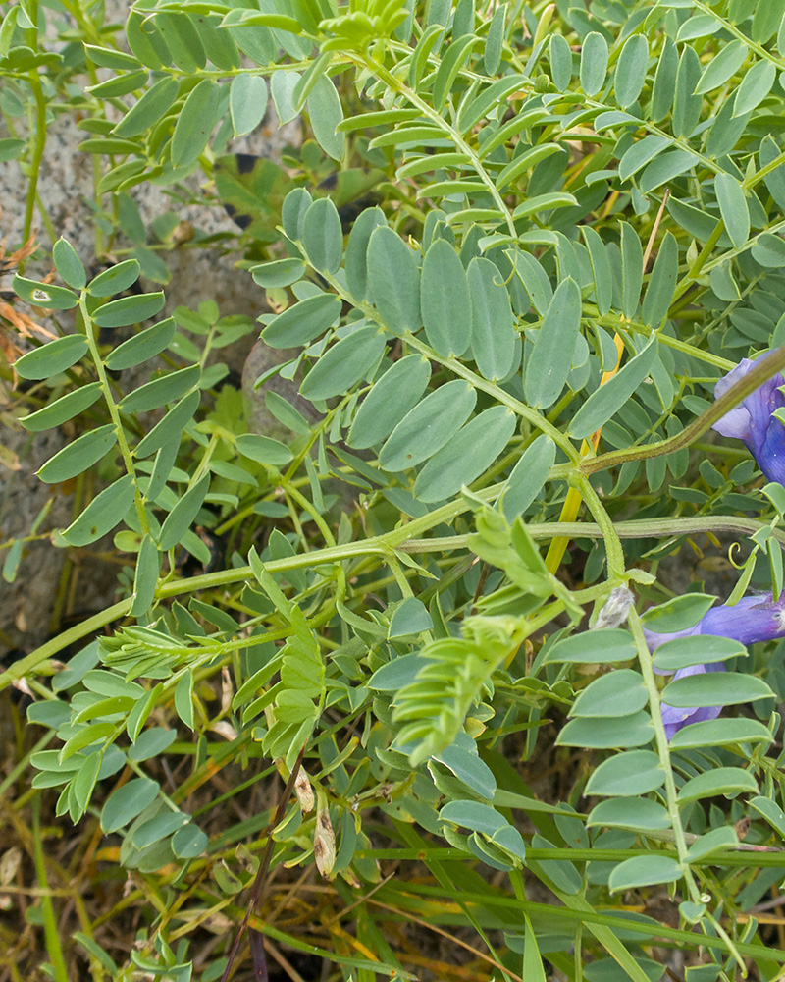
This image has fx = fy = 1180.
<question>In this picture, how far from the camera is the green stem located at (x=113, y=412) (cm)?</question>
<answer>20.2 cm</answer>
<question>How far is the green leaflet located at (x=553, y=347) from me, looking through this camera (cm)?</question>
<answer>17.8 cm</answer>
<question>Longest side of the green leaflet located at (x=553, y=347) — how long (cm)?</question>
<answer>2.0 cm</answer>
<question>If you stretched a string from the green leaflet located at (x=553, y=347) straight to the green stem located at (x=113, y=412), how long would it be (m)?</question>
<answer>0.076 m</answer>
